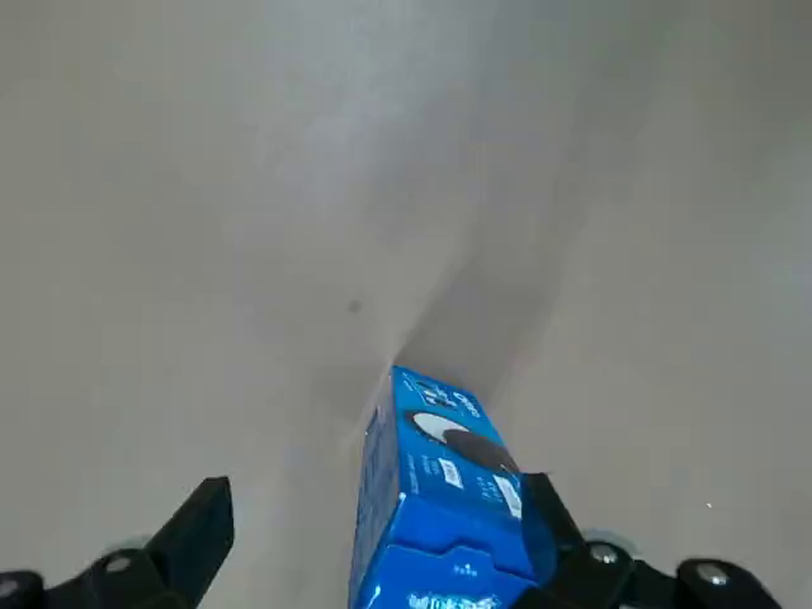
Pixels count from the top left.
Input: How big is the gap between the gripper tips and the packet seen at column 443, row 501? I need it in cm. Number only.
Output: 2.4
